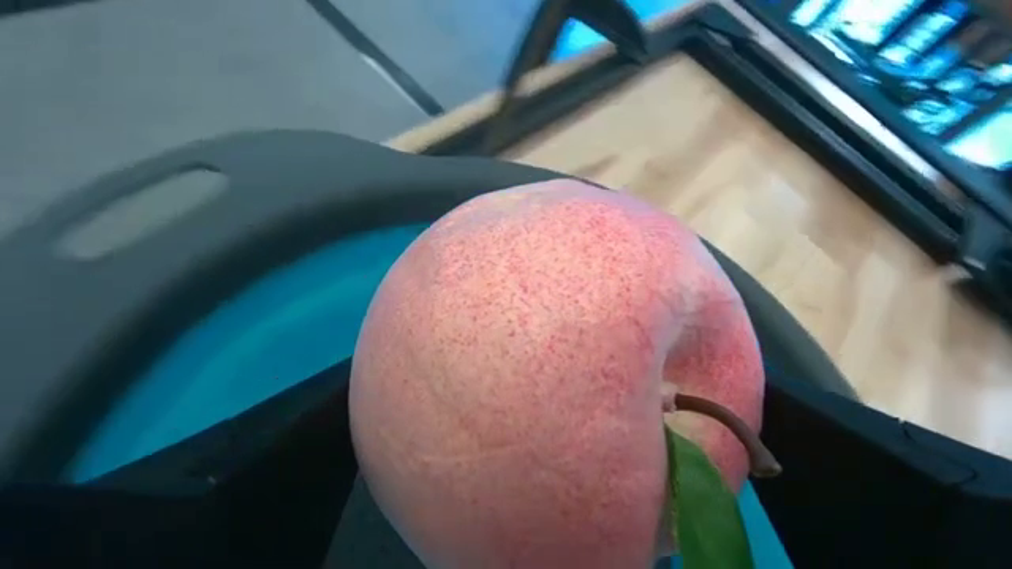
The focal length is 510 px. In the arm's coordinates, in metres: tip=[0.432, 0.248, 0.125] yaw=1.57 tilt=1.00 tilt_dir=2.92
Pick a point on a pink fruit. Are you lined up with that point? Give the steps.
Pink fruit: pixel (557, 302)
Where the gripper would land, going straight down: (557, 379)
Gap right in the image ≈ -0.016 m
Gap up in the image ≈ -0.008 m, ignoring height (the point only appears above the landing spot because of the viewpoint)
Image right, in the arm's axes = (cos(yaw), sin(yaw)) = (cos(1.57), sin(1.57)) = (0.001, 1.000)
Image up, in the arm's axes = (-sin(yaw), cos(yaw)) = (-1.000, 0.001)
Move = gap right * image right + gap up * image up = -0.016 * (0.001, 1.000) + (-0.008) * (-1.000, 0.001) = (0.008, -0.016) m
Target = tip + move = (0.432, 0.248) + (0.008, -0.016) = (0.440, 0.232) m
Length of the move = sqrt(0.008^2 + (-0.016)^2) = 0.018 m
Lined up (within 0.02 m)? 0.018 < 0.02, so yes
